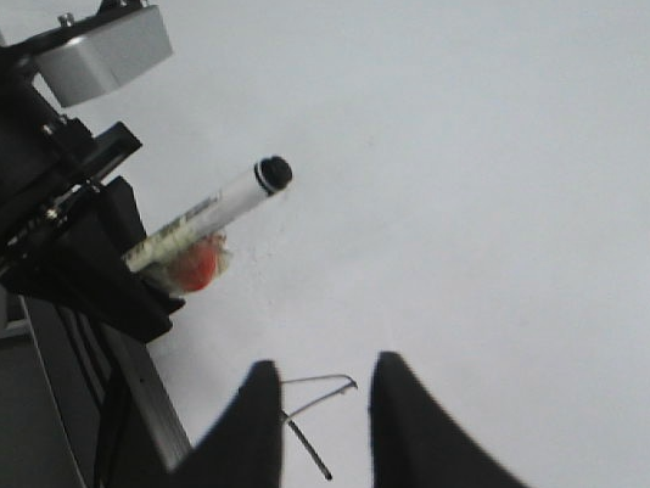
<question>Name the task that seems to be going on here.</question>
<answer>Drawing on a white surface</answer>
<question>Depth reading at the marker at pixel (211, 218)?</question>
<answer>267 mm</answer>
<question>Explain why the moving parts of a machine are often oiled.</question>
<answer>Oil reduces friction, so the parts move smoothly and wear out more slowly.</answer>
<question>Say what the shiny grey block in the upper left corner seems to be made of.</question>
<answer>It seems to be made of metal.</answer>
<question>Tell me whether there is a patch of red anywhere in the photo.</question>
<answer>Yes, there is.</answer>
